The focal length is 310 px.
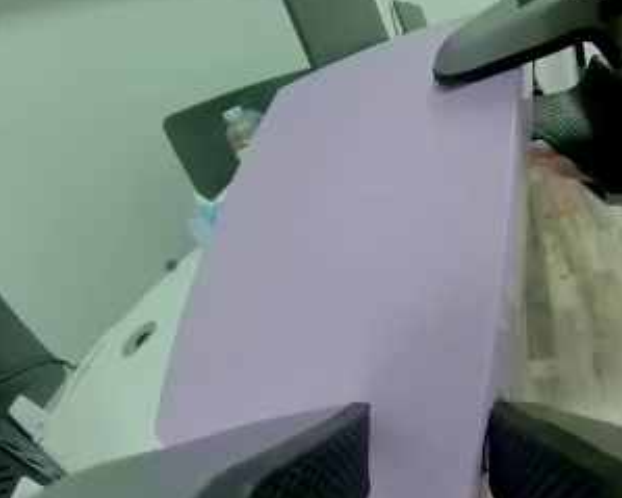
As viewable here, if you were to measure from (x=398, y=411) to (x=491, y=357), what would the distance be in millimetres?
37

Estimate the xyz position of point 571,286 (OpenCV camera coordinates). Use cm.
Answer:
(96.9, 15.1, 91.2)

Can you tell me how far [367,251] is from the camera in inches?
4.71

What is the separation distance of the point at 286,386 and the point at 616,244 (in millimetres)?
1519

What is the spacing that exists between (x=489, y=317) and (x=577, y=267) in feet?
4.363

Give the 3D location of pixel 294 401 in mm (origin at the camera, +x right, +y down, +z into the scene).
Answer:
(-9, 60, 124)

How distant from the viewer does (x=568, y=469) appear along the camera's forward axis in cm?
4.2

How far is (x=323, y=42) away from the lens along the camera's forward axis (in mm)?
581

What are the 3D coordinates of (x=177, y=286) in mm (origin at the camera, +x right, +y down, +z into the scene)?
(-226, 61, 552)

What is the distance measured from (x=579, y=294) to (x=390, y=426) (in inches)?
48.10

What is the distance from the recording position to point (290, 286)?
0.139 metres

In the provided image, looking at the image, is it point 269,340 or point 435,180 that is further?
point 269,340

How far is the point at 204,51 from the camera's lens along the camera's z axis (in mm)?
1022

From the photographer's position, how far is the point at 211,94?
1044mm

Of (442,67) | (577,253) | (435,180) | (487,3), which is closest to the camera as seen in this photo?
(435,180)

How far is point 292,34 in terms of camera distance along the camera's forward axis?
1382 mm

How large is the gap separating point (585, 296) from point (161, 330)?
4.116 feet

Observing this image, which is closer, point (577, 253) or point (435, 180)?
point (435, 180)

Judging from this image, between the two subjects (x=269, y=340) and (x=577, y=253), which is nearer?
(x=269, y=340)

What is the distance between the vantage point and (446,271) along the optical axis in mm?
98

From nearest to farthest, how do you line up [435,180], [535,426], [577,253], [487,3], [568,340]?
[535,426] < [435,180] < [568,340] < [577,253] < [487,3]

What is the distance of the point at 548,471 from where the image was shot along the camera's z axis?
49mm

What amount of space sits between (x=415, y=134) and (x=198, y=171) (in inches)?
24.99
